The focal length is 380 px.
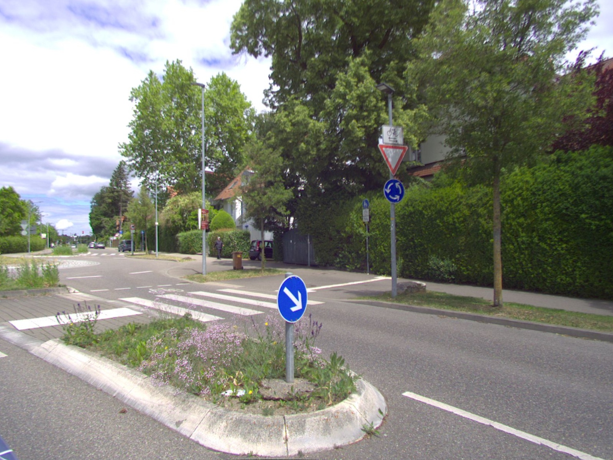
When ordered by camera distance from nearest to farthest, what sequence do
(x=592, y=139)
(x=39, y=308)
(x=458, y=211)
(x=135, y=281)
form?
(x=39, y=308), (x=592, y=139), (x=458, y=211), (x=135, y=281)

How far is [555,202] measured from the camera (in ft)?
35.5

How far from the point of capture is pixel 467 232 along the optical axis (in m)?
13.0

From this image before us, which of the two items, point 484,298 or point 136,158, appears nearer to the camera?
point 484,298

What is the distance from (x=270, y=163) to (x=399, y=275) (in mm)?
6940

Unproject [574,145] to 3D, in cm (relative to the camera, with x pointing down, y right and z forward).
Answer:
(-237, 766, 1162)

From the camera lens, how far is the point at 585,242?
405 inches

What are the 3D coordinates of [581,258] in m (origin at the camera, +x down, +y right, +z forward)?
(0.70, 7.01, 10.38)

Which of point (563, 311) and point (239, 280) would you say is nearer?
point (563, 311)

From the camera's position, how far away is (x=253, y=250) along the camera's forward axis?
27818 millimetres

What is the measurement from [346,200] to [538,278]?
9.53 m

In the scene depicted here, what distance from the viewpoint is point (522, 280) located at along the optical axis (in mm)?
11558

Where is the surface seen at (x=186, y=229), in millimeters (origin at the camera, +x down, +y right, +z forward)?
(-38, -13526, 42222)

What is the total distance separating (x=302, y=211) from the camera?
19897mm

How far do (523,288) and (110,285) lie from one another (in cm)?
1310

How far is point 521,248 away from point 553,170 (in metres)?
2.27

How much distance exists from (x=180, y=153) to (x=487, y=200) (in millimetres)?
44549

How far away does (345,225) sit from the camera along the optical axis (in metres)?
18.0

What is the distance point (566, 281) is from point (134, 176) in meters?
50.3

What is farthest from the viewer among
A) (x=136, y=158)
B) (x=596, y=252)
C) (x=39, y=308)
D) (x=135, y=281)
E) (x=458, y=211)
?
(x=136, y=158)

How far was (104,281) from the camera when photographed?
13717mm

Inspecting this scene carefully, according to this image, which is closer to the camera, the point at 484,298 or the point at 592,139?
the point at 484,298

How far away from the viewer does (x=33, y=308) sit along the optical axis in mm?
7854
